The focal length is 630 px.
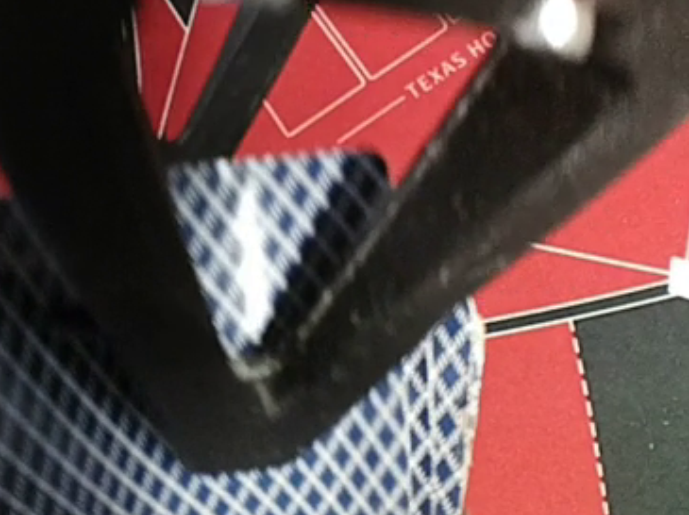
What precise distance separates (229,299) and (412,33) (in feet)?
0.609

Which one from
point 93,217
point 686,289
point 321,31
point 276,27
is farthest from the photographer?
point 321,31

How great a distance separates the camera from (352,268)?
63mm

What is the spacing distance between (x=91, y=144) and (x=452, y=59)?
0.202 metres

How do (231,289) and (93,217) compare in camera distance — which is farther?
(231,289)

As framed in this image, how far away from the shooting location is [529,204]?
0.173 feet

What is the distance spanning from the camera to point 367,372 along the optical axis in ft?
0.213

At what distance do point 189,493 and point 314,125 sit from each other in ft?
0.591

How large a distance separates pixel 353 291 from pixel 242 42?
6.5 centimetres

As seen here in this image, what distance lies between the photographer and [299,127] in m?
0.230

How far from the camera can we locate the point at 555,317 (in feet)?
0.692

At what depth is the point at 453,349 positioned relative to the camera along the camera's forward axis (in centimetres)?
7.1

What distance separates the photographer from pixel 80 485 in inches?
2.35

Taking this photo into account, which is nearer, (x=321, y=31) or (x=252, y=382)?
(x=252, y=382)

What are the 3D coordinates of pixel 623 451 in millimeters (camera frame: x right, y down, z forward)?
(99, 69, 204)

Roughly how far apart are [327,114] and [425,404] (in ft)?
0.565

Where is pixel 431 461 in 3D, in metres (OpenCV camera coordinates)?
(0.011, 0.024, 0.072)

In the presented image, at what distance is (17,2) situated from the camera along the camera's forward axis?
0.027 m

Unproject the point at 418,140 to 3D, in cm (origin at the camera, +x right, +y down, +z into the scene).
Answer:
(2.6, -4.1, 22.1)

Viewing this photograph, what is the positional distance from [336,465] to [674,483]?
0.187m

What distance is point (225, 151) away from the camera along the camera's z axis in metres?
0.118

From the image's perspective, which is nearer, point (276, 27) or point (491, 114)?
point (491, 114)

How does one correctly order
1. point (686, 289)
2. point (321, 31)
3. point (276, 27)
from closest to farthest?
1. point (276, 27)
2. point (686, 289)
3. point (321, 31)
